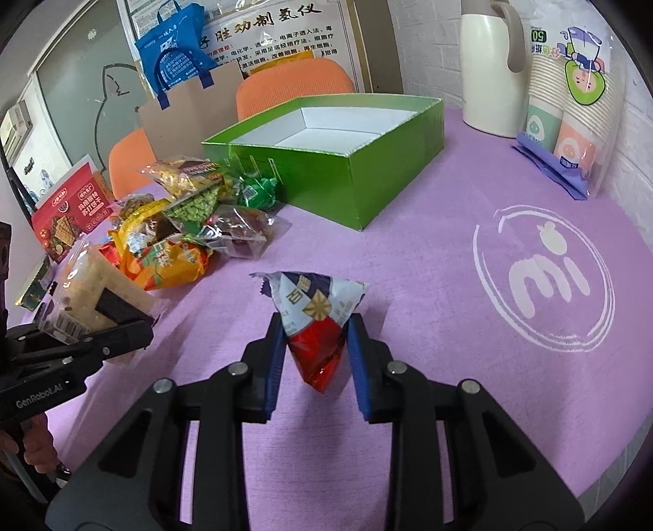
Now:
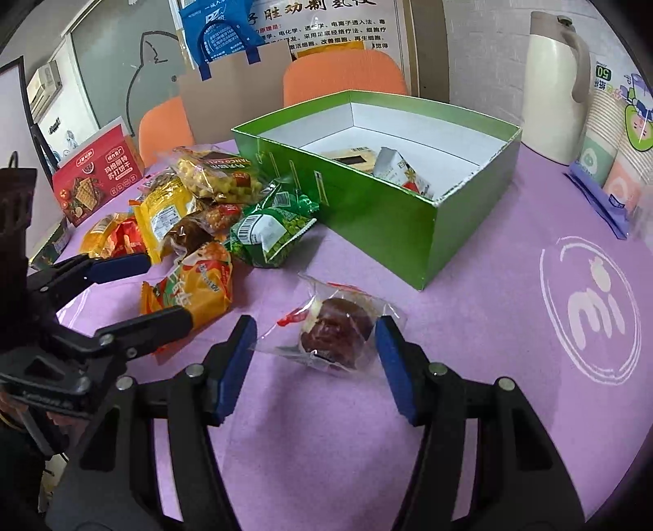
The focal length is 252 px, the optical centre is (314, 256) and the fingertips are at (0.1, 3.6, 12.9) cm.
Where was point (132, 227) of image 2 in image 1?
[109, 251]
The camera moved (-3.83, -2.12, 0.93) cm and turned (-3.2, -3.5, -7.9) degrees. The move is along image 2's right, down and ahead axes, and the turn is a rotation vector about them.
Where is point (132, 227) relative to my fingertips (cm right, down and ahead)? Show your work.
In image 1: (109, 251)
Lens distortion: too large to triangulate
Depth ≈ 21.7 cm
Right of the camera ≈ -19.7 cm
Down from the camera ≈ -3.1 cm
Offset = (right, down, depth) - fingertips = (-19.7, -3.1, 21.7) - (0.1, 3.6, 12.9) = (-19.8, -6.7, 8.8) cm
Between the fingers? no
